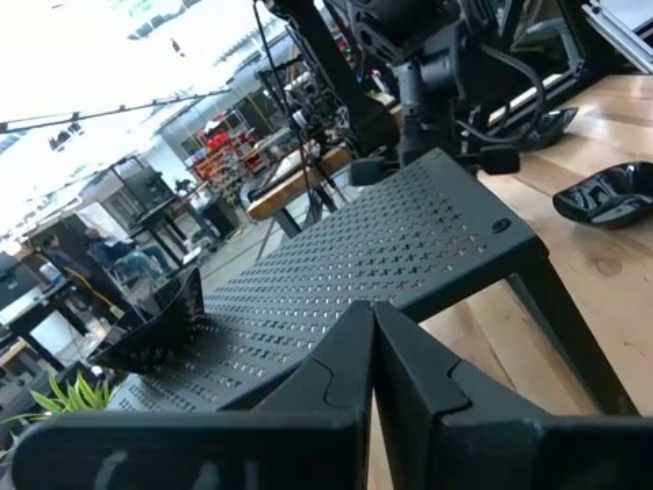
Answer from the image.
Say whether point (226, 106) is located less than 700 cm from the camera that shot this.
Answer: Yes.
